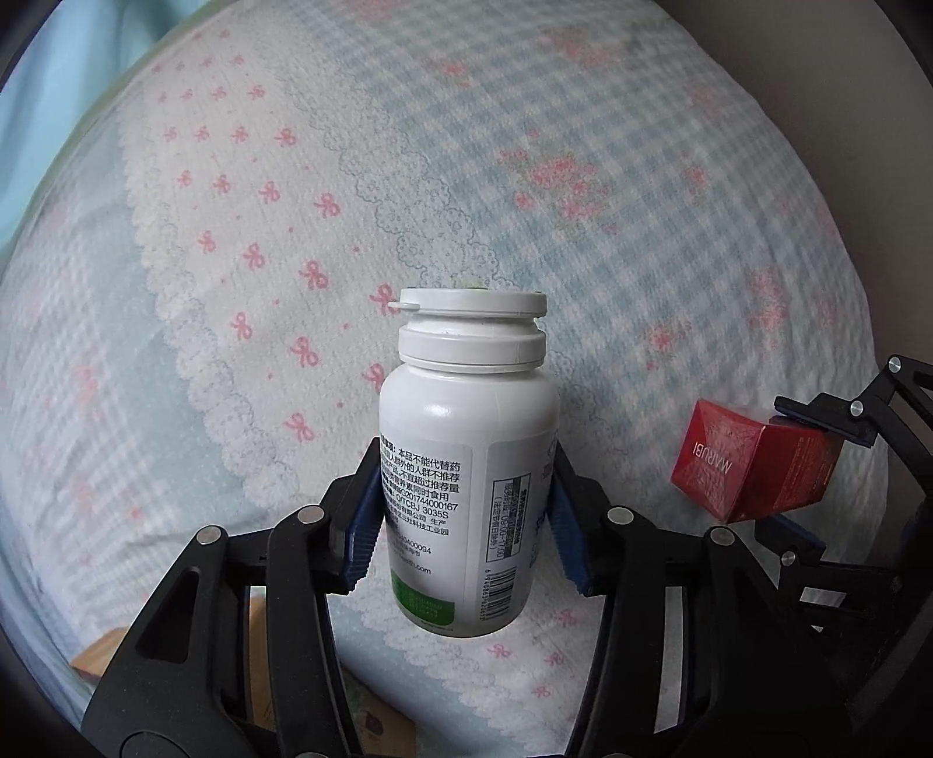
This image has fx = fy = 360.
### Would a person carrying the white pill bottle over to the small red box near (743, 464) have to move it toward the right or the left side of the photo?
right

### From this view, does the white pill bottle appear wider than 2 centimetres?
yep

